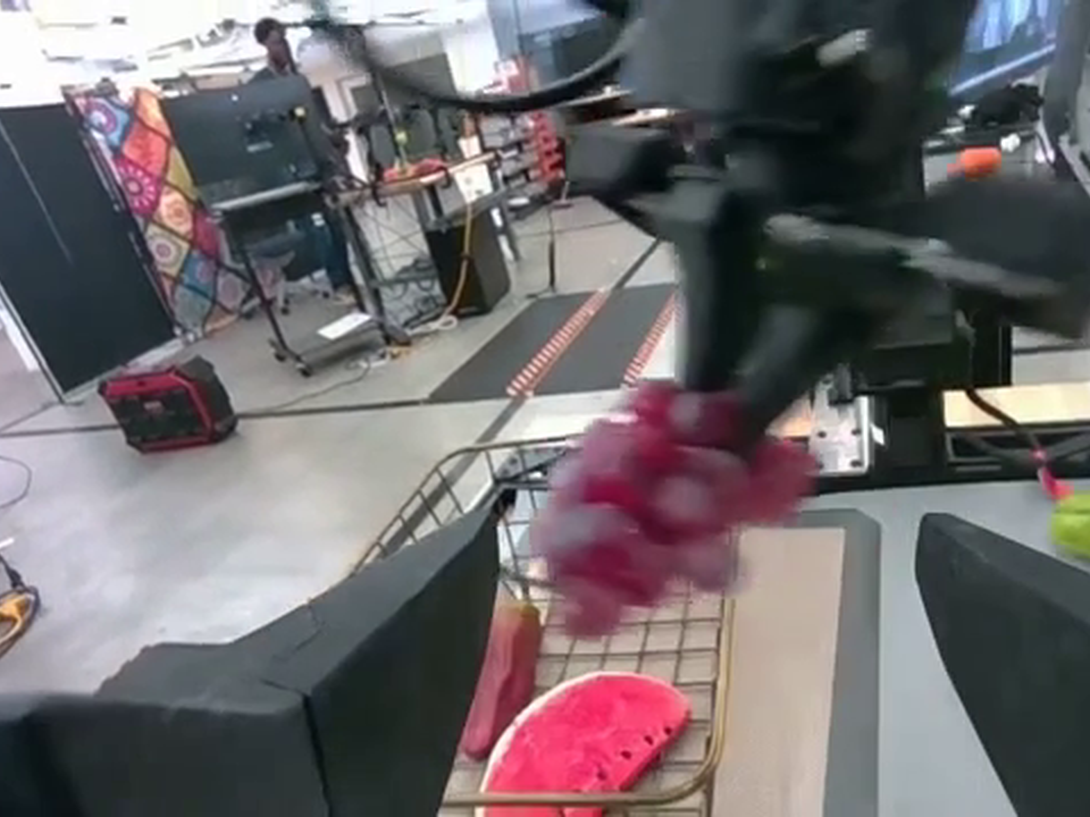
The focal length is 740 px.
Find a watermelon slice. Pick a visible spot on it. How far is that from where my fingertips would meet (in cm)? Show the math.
Where the fingertips would meet: at (712, 543), depth ≈ 11.0 cm
Watermelon slice: at (591, 738), depth ≈ 39.6 cm
Forward = object depth − fingertip depth = 39.6 − 11.0 = 28.6 cm
Right of the fingertips ≈ -3.9 cm
Down from the fingertips ≈ 15.6 cm
Distance = √(forward² + right² + down²) = √(28.6² + (-3.9)² + 15.6²) = 32.8 cm
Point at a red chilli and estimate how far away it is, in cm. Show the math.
Position in the image: (507, 672)
Opposite edges: (487, 757), (526, 601)
Apparent size = √((526 − 487)² + (757 − 601)²) = 161 px
Real size ≈ 10.1 cm
Distance = focal length × real size / apparent size = 740 × 10.1 / 161 = 46.4 cm
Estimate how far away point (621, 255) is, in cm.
473.4
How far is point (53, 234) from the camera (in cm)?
392.8
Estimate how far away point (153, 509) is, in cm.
302.9
